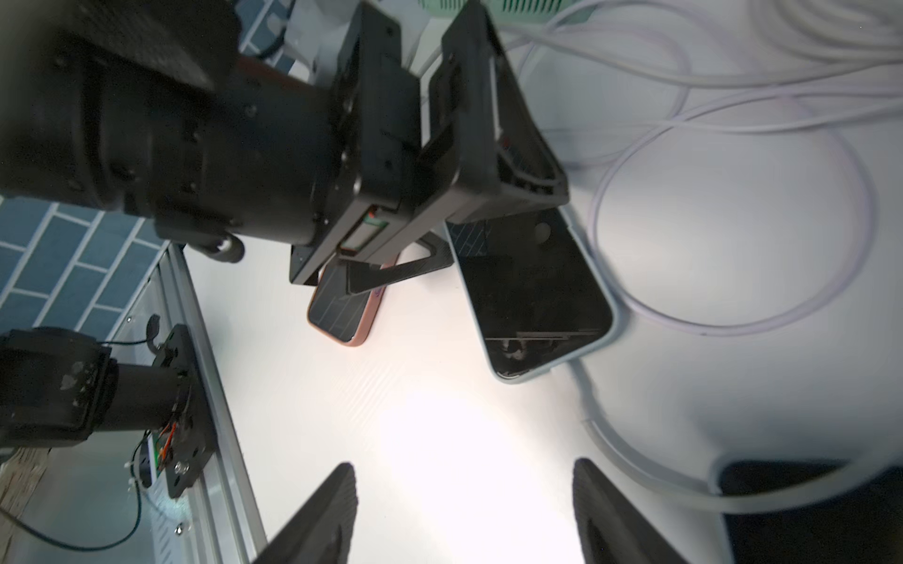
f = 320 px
What's the distance between the gripper's fingertips and the phone near (537,292)?
(A) 17 centimetres
(B) 11 centimetres
Answer: (B)
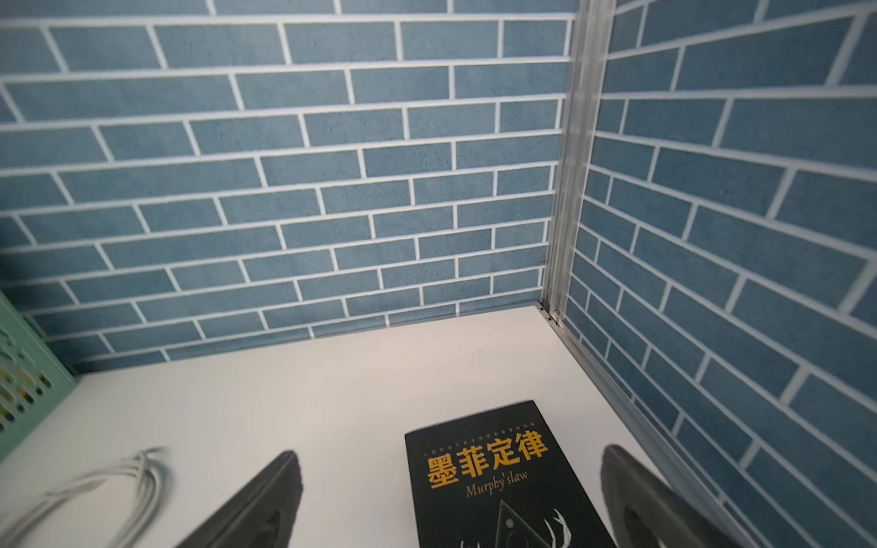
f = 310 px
What's the distance between the gripper's fingertips and the black book near (498,492)?
(A) 48 centimetres
(B) 23 centimetres
Answer: (B)
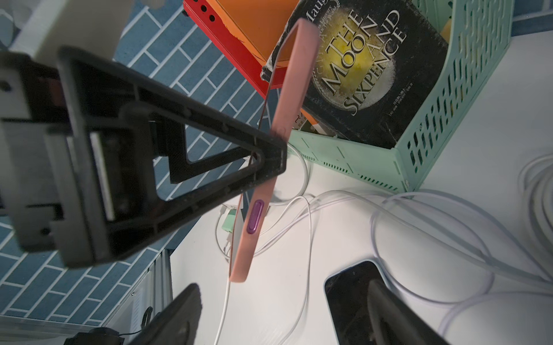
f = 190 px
What's the distance between the gripper's fingertips and the black book near (383,51)?
(A) 15 centimetres
(B) 25 centimetres
Answer: (B)
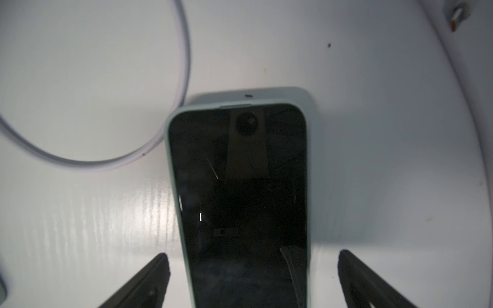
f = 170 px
What's the distance between the gripper's fingertips and the phone near (237,145)?
(A) 6 centimetres
(B) 3 centimetres
(C) 1 centimetre
(D) 12 centimetres
Answer: (A)
